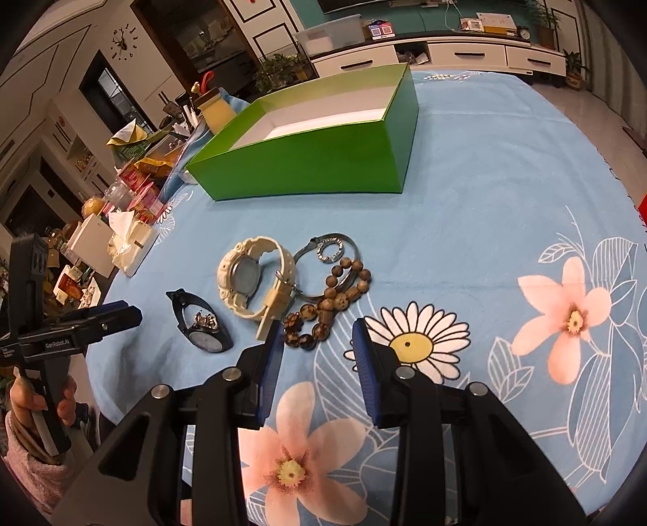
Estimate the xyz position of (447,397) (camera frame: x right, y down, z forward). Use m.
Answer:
(0.043, 0.046, 0.068)

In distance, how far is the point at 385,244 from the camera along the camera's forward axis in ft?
0.607

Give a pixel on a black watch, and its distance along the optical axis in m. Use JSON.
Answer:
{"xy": [200, 323], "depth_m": 0.194}

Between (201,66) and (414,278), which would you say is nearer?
(414,278)

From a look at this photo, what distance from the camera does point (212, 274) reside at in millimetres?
246

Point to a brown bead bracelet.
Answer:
(327,305)

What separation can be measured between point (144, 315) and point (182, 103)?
548 mm

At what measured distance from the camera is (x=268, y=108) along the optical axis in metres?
0.385

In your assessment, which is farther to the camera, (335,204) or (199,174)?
(199,174)

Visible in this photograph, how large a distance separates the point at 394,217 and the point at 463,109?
0.771 ft

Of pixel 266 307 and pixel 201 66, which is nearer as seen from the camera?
pixel 266 307

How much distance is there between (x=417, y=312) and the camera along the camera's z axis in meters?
0.146

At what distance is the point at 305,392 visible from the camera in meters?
0.143

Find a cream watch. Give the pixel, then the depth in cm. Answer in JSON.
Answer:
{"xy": [253, 278], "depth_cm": 20.3}

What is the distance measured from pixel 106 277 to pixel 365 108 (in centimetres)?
61.6

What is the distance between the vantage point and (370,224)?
202 mm

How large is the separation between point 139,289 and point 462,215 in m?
0.415

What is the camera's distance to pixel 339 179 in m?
0.222

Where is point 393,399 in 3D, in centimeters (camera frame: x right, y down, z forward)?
(2.4, 4.4, 6.9)

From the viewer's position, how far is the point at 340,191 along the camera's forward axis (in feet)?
0.773

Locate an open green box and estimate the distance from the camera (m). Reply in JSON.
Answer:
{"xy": [316, 161], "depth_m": 0.212}

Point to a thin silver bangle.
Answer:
[330, 249]
